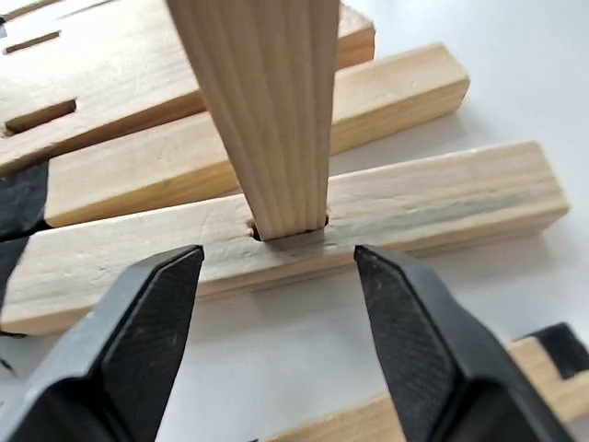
Looking through the camera, point (242, 389) is about 10.2 cm away.
Of point (143, 251) and point (438, 325), the one sitting further away is point (143, 251).
Along the camera's viewing axis, point (30, 248) is 11.3 cm out.
The distance between the lens and point (29, 269) is 10.9 cm.
The distance from the camera to point (118, 162) comes out to 13.0 cm.
